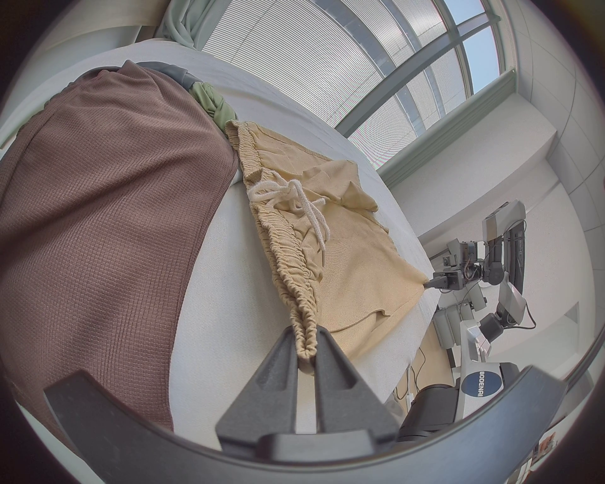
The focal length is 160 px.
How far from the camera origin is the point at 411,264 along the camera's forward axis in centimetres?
53.2

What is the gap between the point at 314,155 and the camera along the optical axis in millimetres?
408

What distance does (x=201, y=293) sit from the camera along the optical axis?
0.114m

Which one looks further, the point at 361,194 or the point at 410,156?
the point at 410,156

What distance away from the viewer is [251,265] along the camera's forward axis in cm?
15.6

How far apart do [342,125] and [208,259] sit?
5.480 ft

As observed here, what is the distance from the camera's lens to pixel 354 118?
123.0 centimetres

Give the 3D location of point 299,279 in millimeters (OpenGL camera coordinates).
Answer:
(-2, -24, -103)

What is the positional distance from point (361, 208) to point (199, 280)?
381 mm

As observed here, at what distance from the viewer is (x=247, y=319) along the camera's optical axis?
0.415ft

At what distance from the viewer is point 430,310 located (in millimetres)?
499

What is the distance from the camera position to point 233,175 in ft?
0.573

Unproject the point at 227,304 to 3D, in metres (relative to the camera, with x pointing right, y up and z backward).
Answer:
(-0.062, -0.051, -0.123)

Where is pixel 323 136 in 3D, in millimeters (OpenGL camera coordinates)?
(96, 476, -655)

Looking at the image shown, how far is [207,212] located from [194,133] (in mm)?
91

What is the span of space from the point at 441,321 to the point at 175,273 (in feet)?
9.096

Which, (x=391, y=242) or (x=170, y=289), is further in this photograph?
(x=391, y=242)

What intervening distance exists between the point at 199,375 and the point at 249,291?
80mm

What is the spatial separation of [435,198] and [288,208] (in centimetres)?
226.4

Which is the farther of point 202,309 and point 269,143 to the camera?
point 269,143

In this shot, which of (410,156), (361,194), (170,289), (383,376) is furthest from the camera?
(410,156)

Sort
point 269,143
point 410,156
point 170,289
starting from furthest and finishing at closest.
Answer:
point 410,156, point 269,143, point 170,289

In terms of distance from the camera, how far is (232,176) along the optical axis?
0.172 m
